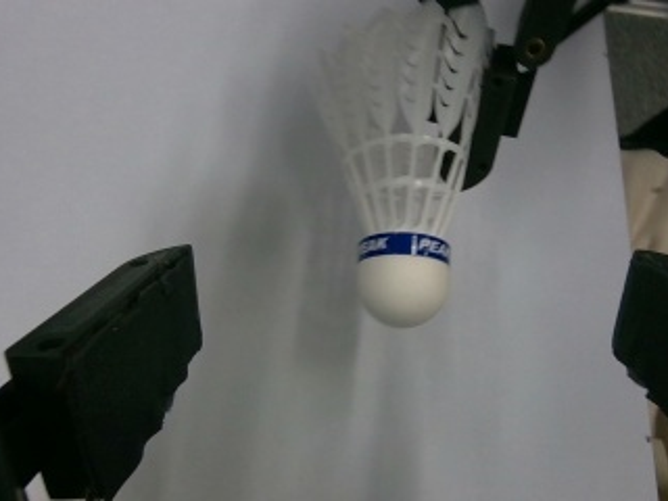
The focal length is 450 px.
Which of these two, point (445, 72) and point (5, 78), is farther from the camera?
point (5, 78)

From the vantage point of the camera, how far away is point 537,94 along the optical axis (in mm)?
237

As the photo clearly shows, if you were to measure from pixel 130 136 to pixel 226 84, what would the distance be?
5.6 centimetres

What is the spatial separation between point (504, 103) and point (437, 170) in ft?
0.098

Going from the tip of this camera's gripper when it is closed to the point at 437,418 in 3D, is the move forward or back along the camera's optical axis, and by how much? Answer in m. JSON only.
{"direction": "forward", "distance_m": 0.070}

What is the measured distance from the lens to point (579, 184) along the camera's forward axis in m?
0.217

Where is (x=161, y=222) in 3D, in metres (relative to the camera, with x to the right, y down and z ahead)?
(-0.081, -0.013, 0.219)

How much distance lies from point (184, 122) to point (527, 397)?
0.210 meters

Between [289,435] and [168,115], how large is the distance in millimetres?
169

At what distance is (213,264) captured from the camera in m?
0.211

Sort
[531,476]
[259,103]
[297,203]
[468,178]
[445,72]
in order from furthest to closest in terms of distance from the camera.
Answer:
[259,103]
[297,203]
[531,476]
[468,178]
[445,72]

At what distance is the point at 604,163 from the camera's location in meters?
0.221

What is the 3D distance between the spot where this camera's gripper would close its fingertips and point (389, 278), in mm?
4

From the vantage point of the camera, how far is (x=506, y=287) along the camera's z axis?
20.1 cm

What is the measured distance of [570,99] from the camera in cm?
23.6

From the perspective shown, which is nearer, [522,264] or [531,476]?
[531,476]

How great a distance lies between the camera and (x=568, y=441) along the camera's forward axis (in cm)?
17.7

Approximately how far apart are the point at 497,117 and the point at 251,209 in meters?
0.128

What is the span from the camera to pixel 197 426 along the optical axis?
18.6 centimetres

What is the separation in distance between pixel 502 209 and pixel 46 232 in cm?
21.5

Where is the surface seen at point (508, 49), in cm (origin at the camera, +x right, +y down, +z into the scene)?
(4.8, -5.6, 12.2)

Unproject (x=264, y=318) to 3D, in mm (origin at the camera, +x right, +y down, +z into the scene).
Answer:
(-30, 30, 201)

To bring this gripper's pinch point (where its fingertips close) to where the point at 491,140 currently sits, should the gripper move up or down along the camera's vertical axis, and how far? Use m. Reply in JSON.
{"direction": "up", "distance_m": 0.040}

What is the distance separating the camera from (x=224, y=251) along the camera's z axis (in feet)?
0.697

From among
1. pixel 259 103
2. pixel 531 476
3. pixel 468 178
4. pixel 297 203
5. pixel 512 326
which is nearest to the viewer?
pixel 468 178

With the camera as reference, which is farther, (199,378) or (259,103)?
(259,103)

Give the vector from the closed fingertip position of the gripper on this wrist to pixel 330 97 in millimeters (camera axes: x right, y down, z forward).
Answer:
(-18, -52, 18)
